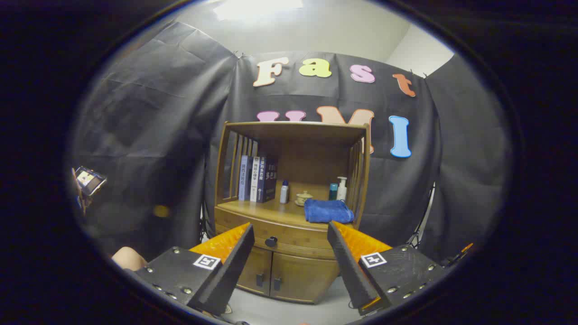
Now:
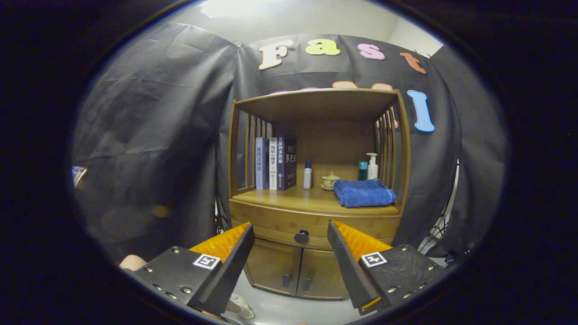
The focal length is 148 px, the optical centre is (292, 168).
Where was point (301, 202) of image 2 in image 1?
[275, 215]
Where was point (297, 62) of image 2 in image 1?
[289, 82]
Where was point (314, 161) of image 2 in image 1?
[292, 179]
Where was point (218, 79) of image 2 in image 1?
[215, 92]
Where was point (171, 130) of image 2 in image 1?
[168, 139]
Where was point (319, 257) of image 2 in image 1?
[287, 261]
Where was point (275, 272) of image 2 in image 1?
[249, 272]
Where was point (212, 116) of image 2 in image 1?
[205, 128]
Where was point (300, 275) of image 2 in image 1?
[271, 276]
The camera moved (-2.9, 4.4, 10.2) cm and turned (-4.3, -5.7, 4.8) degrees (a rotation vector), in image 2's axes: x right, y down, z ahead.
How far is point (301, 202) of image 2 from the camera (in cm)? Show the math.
Match in image 1: (275, 215)
Lens distortion: too large to triangulate
Estimated depth ≈ 45.3 cm
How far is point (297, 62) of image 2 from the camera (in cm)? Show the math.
Match in image 1: (289, 82)
Lens distortion: too large to triangulate
Estimated depth ≈ 72.1 cm
